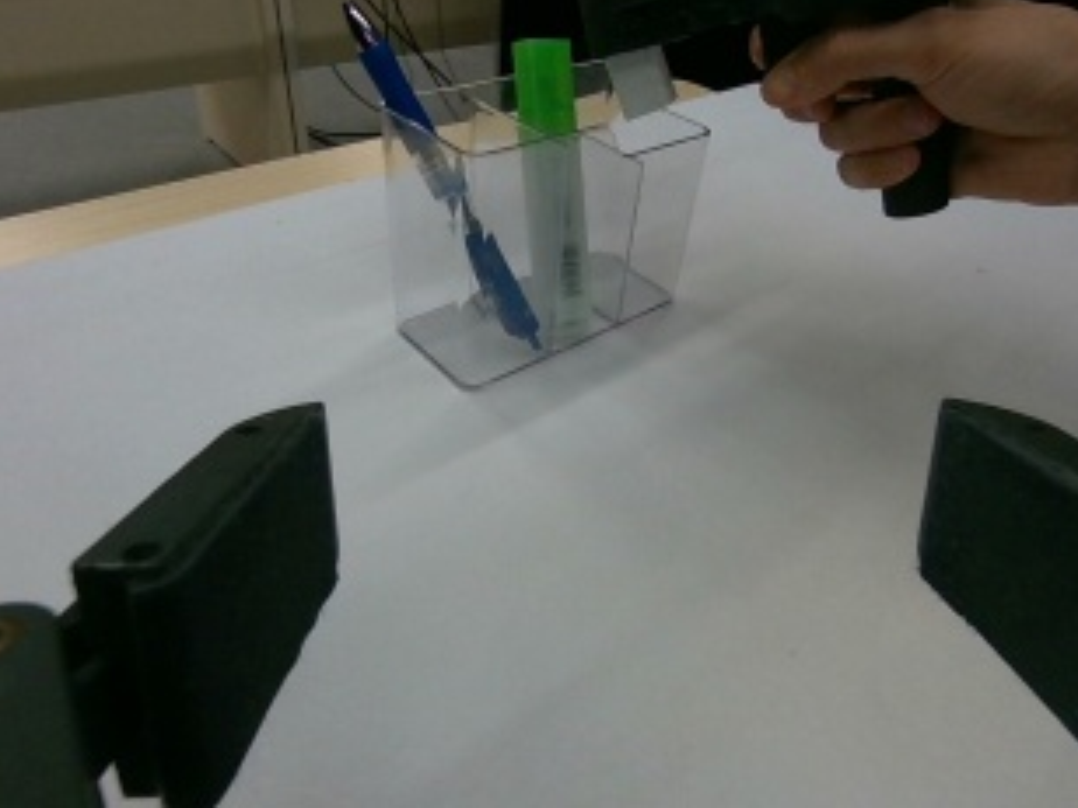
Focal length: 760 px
> How far is the blue pen at x=442, y=176 from me, looking through this camera in meters? A rough figure will do.
The range from the camera to the blue pen at x=442, y=176 is 0.26 m.
> How much does the green highlighter at x=540, y=54 measure along its longest side in meters? A rough figure will do.
In the real world, the longest dimension of the green highlighter at x=540, y=54 is about 0.12 m.
